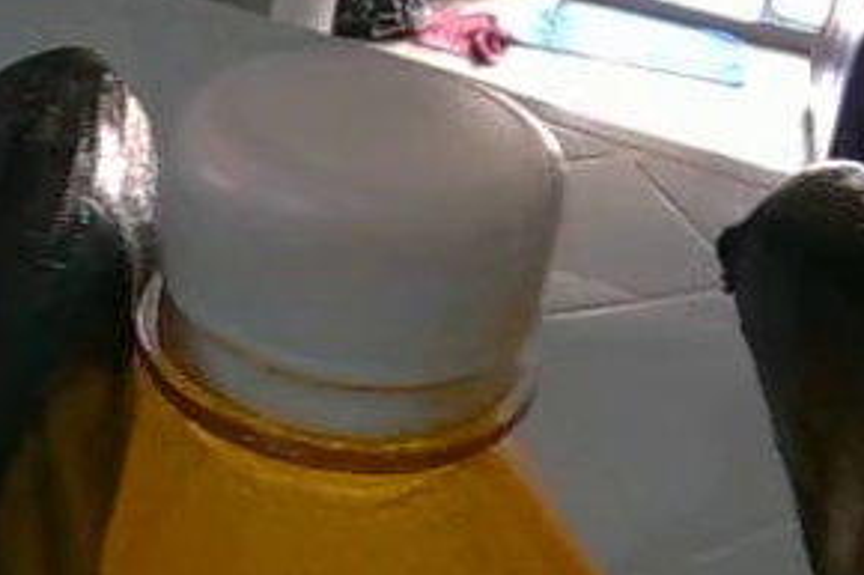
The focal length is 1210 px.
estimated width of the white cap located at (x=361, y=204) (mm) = 26
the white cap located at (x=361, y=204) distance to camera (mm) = 75
